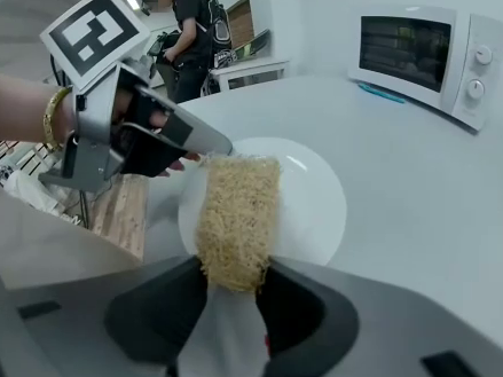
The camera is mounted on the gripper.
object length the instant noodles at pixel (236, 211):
7.9 cm
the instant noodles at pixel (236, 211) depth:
9.7 cm
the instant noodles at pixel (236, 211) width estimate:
4.6 cm
